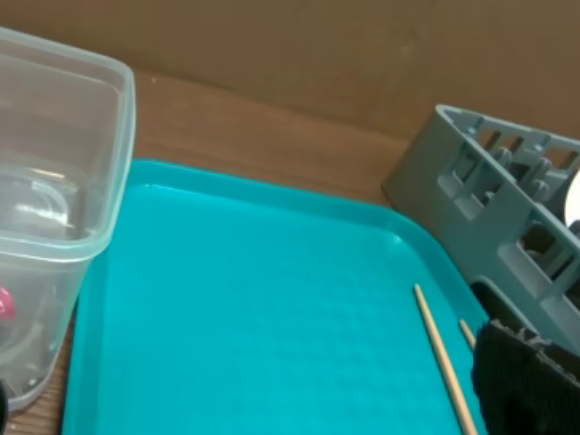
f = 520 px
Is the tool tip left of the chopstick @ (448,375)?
Yes
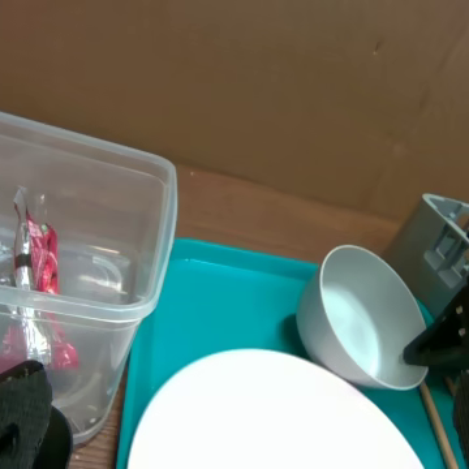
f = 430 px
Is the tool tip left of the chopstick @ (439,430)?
Yes
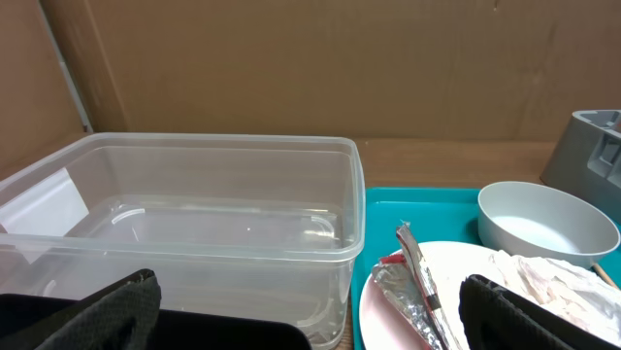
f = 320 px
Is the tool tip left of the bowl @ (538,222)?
Yes
